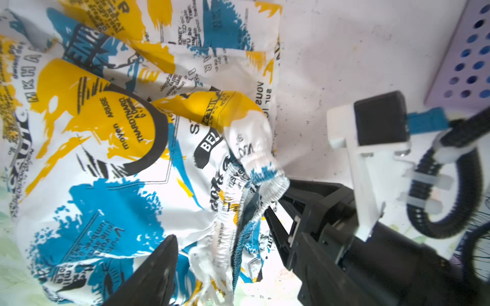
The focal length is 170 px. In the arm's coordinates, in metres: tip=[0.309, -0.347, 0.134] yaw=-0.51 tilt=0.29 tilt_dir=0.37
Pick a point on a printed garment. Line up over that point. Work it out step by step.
Printed garment: at (119, 132)
Spot straight below the gripper: (222, 186)
Error right in the picture ~ -0.073 m
Error up in the picture ~ 0.053 m
Picture right, in the arm's axes = (cos(yaw), sin(yaw)) = (cos(-0.51), sin(-0.51)) = (0.873, -0.488)
Picture up, in the arm's axes = (-sin(yaw), cos(yaw)) = (0.488, 0.873)
Move = error right * picture right + error up * picture up = -0.073 * (0.873, -0.488) + 0.053 * (0.488, 0.873) = (-0.038, 0.082) m
Target = tip + move = (0.309, -0.347) + (-0.038, 0.082) = (0.271, -0.265) m
Distance to move = sqrt((-0.038)**2 + 0.082**2) = 0.090 m
Lined up before the move (within 0.02 m)? 0.090 >= 0.02, so no
